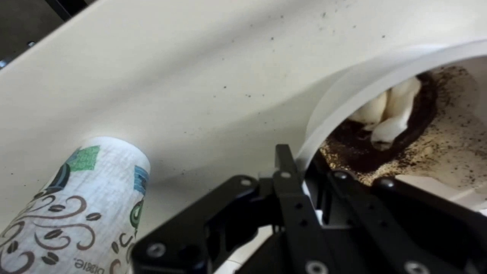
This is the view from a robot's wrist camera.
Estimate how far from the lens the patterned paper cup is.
17 cm
